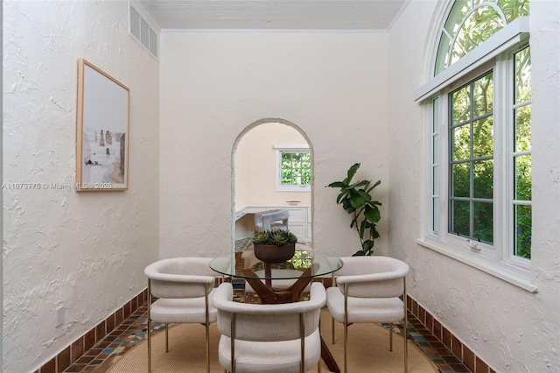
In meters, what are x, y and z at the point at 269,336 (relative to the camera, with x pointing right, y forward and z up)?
(-0.05, 1.60, -0.72)

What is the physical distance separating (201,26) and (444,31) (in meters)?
2.68

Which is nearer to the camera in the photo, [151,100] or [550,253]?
[550,253]

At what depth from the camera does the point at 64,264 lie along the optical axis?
91.9 inches

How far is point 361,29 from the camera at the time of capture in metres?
4.02

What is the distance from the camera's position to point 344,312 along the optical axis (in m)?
2.18

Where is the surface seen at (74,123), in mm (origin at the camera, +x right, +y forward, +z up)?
(-1517, 2457, 462)

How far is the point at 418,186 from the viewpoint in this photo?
3131 mm

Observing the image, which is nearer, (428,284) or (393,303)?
(393,303)

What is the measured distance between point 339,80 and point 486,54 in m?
2.12

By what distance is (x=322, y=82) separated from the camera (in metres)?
4.03

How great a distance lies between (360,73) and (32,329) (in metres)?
3.92

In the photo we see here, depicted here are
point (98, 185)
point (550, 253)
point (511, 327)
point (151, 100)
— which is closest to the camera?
point (550, 253)

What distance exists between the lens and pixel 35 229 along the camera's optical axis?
208cm

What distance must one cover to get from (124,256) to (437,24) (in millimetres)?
3503

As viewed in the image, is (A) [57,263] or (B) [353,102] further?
(B) [353,102]

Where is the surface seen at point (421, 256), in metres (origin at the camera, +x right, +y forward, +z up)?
(1.31, 3.08, -0.65)

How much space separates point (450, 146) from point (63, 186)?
9.77 ft

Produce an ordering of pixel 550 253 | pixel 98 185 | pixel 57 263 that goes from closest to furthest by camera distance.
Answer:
1. pixel 550 253
2. pixel 57 263
3. pixel 98 185

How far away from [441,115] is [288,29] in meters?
2.16

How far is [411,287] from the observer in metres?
3.32

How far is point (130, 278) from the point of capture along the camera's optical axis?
332 centimetres

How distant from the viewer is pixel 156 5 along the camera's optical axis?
352cm
